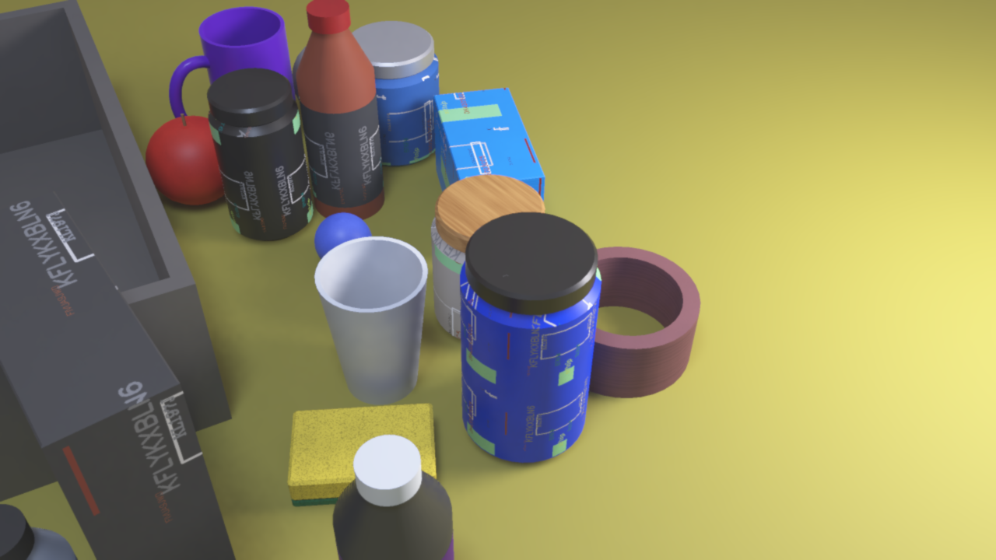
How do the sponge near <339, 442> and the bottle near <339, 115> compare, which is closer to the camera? sponge
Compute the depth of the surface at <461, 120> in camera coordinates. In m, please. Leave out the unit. 0.752
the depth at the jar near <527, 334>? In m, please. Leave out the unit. 0.523
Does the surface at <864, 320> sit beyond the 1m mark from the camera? No
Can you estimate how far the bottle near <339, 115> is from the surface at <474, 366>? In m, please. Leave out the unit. 0.246
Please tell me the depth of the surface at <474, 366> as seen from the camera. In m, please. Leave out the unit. 0.563
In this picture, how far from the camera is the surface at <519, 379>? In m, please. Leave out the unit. 0.548
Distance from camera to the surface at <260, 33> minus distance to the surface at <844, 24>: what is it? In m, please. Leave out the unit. -0.208
